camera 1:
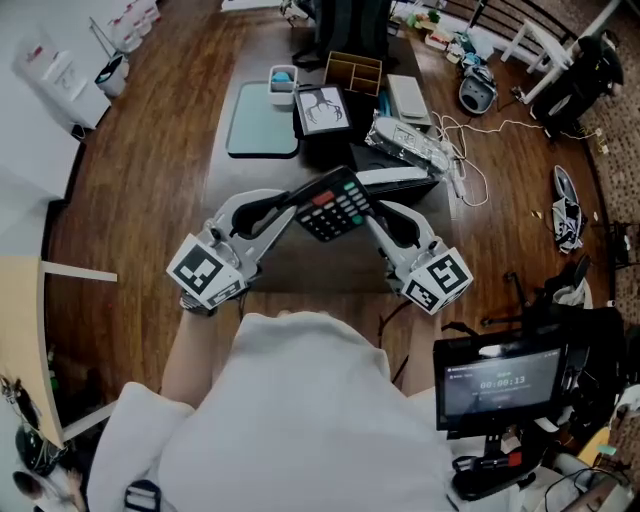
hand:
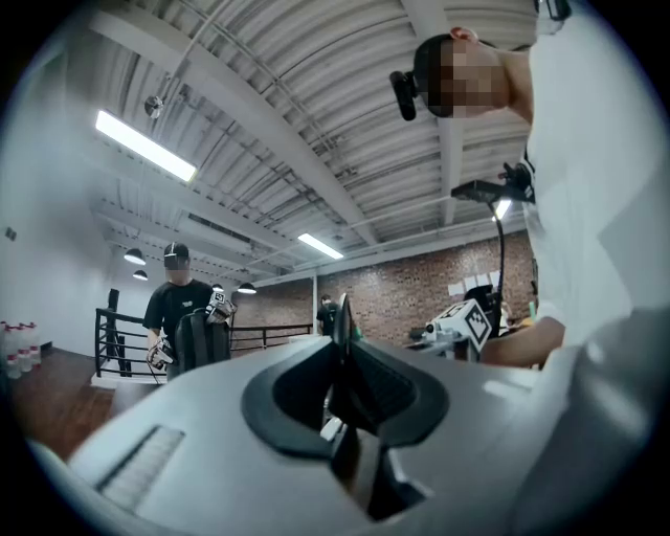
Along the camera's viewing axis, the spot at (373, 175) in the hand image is 2.11 metres out.
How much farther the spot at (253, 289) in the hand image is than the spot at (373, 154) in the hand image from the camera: 2.56 metres.
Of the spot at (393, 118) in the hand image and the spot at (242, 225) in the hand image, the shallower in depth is the spot at (393, 118) in the hand image.
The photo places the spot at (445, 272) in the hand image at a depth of 3.06 metres.
